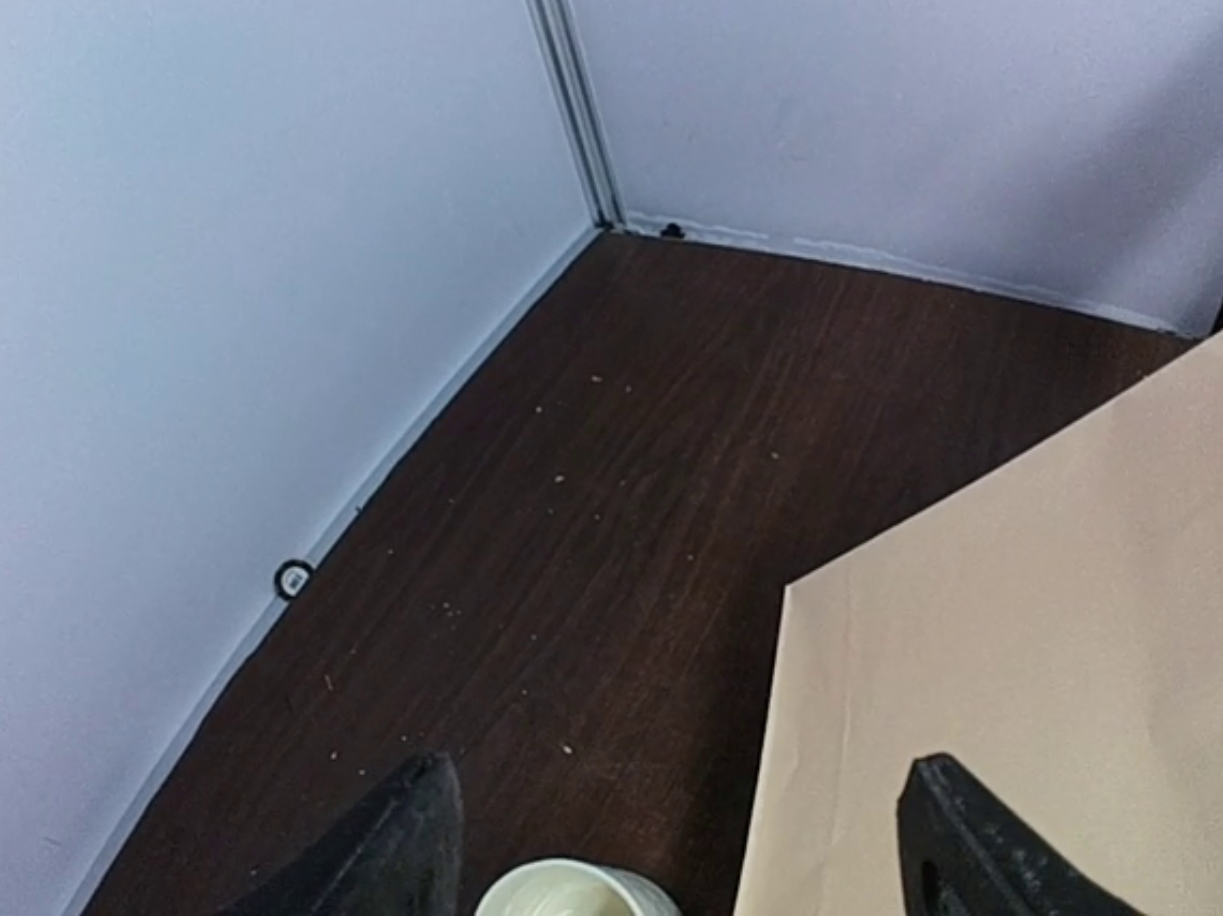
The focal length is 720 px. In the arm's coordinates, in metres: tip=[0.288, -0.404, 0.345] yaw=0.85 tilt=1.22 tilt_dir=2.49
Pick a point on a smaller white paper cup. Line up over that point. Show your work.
Smaller white paper cup: at (552, 884)
Where the gripper would land: below the image
Error right in the image ≈ -0.114 m
Error up in the image ≈ 0.025 m
Image right, in the arm's axes = (cos(yaw), sin(yaw)) = (cos(0.85), sin(0.85)) = (0.660, 0.751)
Image up, in the arm's axes = (-sin(yaw), cos(yaw)) = (-0.751, 0.660)
Move = error right × image right + error up × image up = -0.114 × (0.660, 0.751) + 0.025 × (-0.751, 0.660) = (-0.094, -0.069) m
New position = tip + move = (0.288, -0.404) + (-0.094, -0.069) = (0.194, -0.473) m
Length of the move = √((-0.094)² + (-0.069)²) = 0.117 m
Lined up already (within 0.02 m)? 0.117 ≥ 0.02, so no
